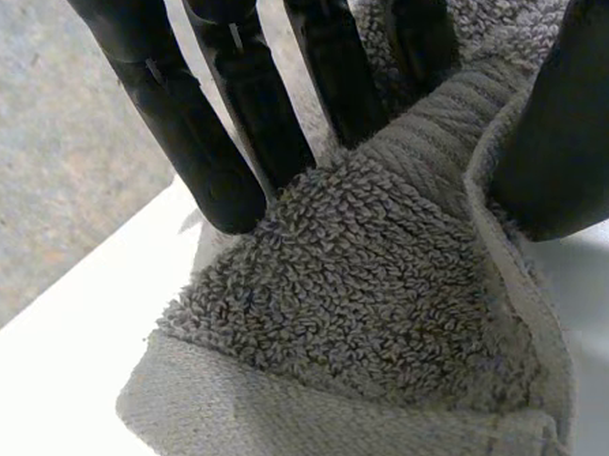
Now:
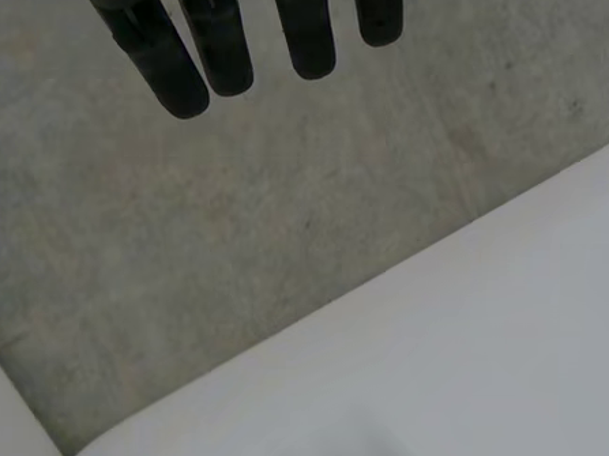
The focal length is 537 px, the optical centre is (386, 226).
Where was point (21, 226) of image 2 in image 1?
out of view
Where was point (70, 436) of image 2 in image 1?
out of view
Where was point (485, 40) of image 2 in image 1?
out of view
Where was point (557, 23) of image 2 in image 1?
out of view
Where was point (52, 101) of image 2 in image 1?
out of view
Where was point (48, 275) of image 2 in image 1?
out of view
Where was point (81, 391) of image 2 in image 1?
out of view
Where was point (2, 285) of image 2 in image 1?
out of view
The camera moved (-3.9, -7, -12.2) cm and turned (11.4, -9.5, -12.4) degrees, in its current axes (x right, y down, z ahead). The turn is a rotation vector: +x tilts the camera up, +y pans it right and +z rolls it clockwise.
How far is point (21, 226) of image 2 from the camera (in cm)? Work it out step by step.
Match in image 1: out of view, so can't triangulate
Depth by eye ≈ 56.0 cm
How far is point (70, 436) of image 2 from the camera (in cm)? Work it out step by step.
Match in image 1: out of view, so can't triangulate
Depth by eye ≈ 58.9 cm
